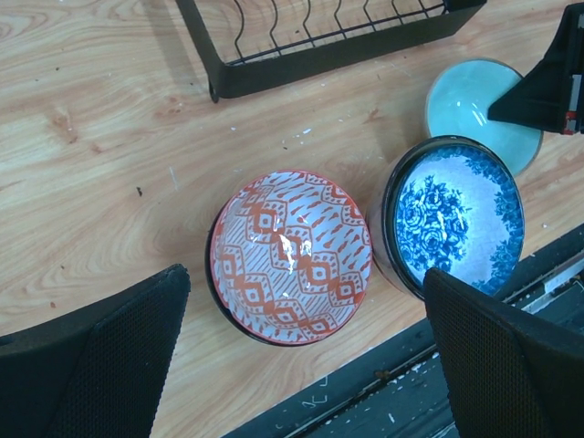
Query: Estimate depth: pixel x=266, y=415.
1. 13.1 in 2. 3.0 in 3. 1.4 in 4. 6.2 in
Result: 1
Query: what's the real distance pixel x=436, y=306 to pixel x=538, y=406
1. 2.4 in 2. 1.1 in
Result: 1
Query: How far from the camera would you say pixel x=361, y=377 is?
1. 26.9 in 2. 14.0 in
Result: 2
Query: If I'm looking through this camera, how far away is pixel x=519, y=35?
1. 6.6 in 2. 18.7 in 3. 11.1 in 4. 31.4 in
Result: 2
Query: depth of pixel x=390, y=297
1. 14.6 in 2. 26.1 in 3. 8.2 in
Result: 1
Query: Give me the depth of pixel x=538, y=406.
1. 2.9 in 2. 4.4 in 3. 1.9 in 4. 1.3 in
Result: 1
